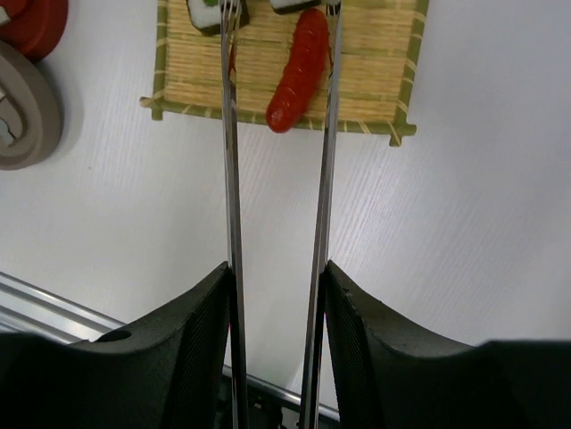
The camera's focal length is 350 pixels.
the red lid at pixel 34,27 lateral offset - left 21.0 cm
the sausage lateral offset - right 1.3 cm
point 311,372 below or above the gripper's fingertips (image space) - below
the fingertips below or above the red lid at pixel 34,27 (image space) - below
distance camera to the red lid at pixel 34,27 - 29.5 cm
